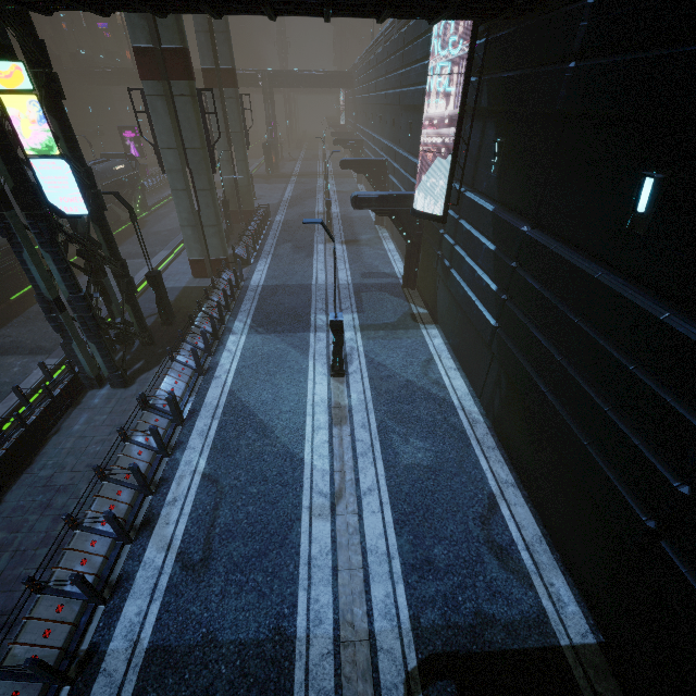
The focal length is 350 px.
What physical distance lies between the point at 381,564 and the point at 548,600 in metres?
3.49

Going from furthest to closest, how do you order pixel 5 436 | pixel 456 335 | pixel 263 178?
pixel 263 178 → pixel 456 335 → pixel 5 436

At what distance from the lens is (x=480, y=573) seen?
764cm

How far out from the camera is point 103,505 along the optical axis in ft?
26.9

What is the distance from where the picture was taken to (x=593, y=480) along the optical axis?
657 centimetres

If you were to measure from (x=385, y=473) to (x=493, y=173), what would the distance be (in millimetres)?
9419

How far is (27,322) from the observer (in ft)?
59.5

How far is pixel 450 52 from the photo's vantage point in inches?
492

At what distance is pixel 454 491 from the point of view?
9.26 metres

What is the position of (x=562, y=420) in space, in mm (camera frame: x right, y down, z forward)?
(4557, 1534, 7383)

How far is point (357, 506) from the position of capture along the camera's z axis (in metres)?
8.87

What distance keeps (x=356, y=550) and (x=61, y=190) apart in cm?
1139

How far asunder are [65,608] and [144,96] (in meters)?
18.8

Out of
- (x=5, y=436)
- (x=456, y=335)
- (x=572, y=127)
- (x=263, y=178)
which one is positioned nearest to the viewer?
(x=572, y=127)

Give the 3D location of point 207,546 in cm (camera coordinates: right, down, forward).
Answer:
(-326, 459, 805)

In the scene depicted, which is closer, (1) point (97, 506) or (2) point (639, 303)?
(2) point (639, 303)

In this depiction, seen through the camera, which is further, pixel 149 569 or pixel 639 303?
pixel 149 569

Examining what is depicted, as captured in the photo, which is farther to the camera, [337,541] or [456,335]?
[456,335]

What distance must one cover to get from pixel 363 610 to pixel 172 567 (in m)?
4.28

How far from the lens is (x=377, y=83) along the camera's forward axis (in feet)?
97.6

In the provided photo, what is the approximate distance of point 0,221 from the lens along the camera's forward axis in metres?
8.98

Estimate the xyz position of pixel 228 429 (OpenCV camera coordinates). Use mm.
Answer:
(-3743, 2546, 10938)

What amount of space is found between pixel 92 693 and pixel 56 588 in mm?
1927
